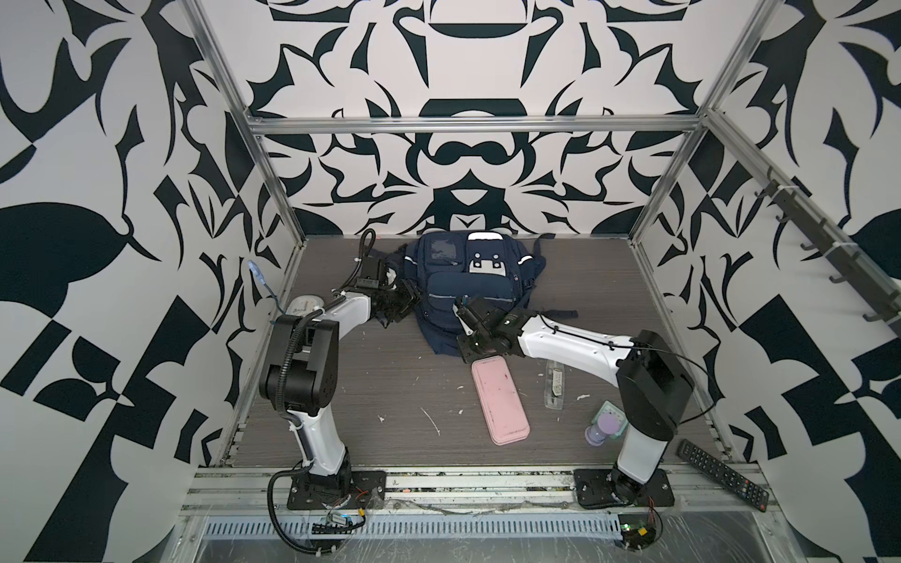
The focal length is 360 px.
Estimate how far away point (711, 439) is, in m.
0.834
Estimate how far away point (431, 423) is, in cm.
85.0
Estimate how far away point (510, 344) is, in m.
0.642
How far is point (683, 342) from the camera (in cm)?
105.0
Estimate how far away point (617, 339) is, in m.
0.524
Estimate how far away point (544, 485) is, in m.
0.772
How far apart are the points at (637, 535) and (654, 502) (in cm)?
7.5
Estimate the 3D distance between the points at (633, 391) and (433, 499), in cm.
50.2
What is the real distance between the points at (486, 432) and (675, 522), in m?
0.412
